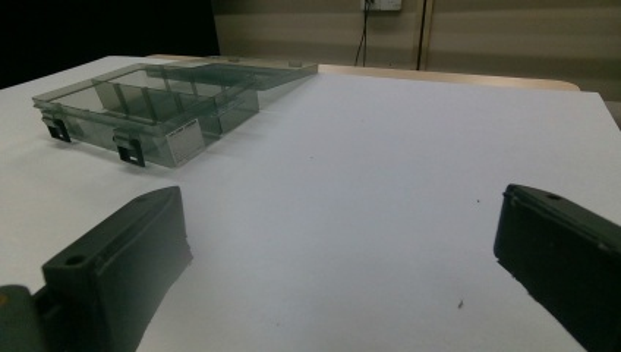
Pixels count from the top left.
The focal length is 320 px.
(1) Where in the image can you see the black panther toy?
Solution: black panther toy not visible
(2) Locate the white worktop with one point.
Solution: (x=381, y=169)
